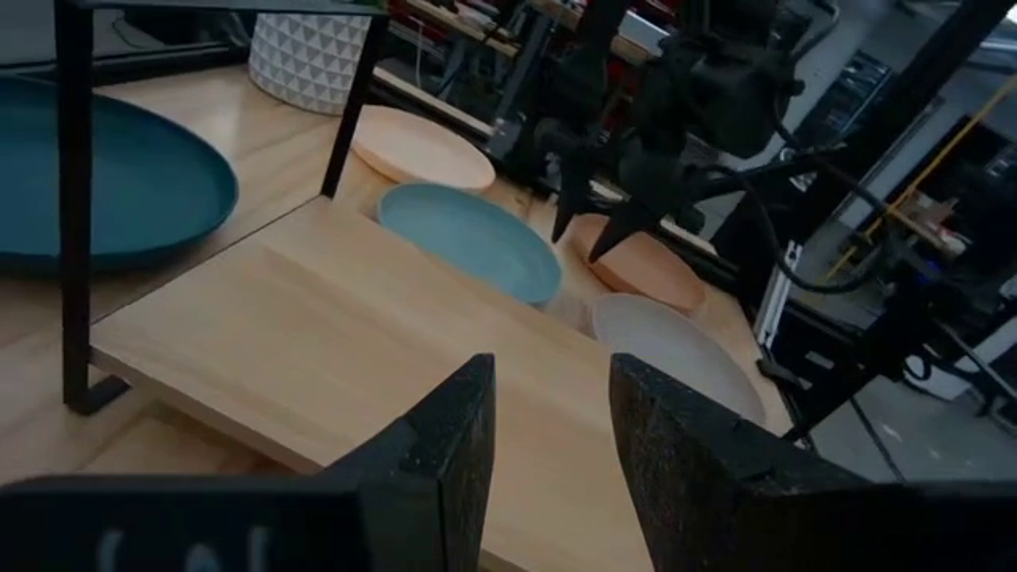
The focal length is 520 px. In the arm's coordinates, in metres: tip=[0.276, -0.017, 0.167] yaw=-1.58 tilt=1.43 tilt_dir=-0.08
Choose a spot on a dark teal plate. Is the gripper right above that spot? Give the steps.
Dark teal plate: at (164, 180)
Going straight down, the gripper lands: below the image
Offset right in the image ≈ -0.210 m
Offset up in the image ≈ 0.262 m
Image right, in the arm's axes = (cos(yaw), sin(yaw)) = (cos(-1.58), sin(-1.58)) = (-0.009, -1.000)
Image up, in the arm's axes = (-sin(yaw), cos(yaw)) = (1.000, -0.009)
Move = offset right × image right + offset up × image up = -0.210 × (-0.009, -1.000) + 0.262 × (1.000, -0.009) = (0.264, 0.208) m
New position = tip + move = (0.276, -0.017) + (0.264, 0.208) = (0.540, 0.191) m
Length of the move = √(0.264² + 0.208²) = 0.336 m
Lined up (within 0.02 m)? 0.336 ≥ 0.02, so no
